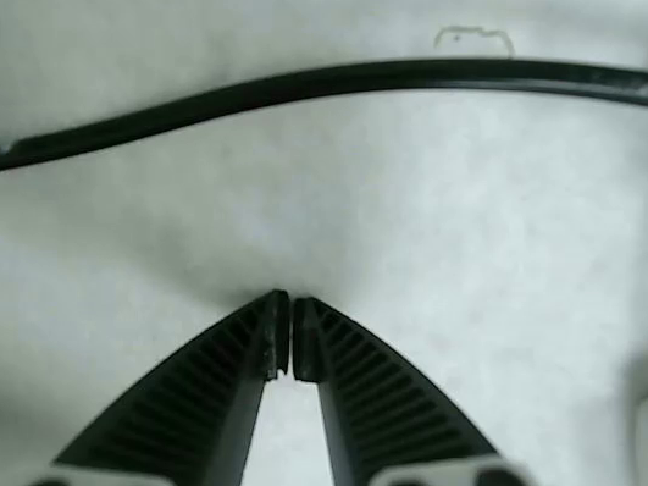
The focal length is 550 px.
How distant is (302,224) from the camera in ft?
0.37

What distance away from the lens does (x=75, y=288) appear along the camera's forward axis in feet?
0.40

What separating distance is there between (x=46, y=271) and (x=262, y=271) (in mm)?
47

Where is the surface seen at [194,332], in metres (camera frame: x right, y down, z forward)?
(-0.029, 0.020, 0.125)

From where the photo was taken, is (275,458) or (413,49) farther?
(275,458)

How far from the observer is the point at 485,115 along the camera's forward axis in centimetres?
10.1

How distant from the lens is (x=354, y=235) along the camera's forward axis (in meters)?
0.11

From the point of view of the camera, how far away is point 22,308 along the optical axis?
124 mm

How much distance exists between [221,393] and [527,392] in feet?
0.25

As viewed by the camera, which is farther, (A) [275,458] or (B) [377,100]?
(A) [275,458]

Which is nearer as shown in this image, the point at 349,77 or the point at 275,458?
the point at 349,77

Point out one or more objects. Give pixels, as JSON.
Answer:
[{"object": "thin black cord", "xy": [287, 84]}]

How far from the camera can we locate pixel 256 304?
114 millimetres

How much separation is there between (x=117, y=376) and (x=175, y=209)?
0.158 feet

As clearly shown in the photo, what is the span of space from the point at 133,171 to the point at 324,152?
3.8cm

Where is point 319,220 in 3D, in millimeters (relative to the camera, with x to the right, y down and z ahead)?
(-1, -5, 111)

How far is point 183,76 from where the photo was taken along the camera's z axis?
3.87 inches

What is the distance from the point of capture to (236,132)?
4.06 inches
